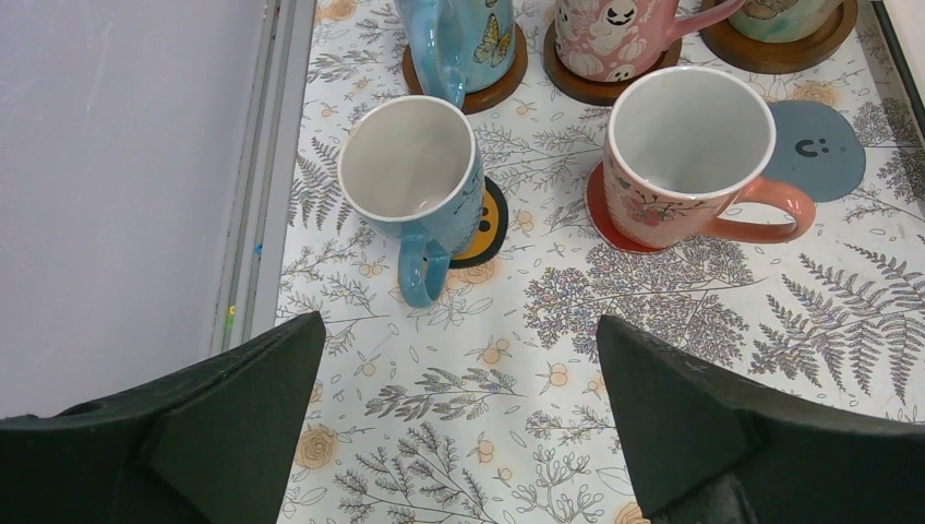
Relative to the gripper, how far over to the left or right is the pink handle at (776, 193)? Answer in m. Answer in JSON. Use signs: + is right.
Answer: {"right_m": 0.165}
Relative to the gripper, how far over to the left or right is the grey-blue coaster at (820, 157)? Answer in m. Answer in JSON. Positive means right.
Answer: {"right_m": 0.255}
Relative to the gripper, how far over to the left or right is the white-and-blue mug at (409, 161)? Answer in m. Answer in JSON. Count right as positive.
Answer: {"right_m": -0.036}
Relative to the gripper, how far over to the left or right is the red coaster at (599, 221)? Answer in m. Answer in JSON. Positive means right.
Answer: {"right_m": 0.100}
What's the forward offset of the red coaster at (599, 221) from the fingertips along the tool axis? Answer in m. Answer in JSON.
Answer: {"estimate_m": 0.164}
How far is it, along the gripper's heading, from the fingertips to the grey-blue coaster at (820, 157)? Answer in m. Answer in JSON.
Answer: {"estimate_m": 0.190}
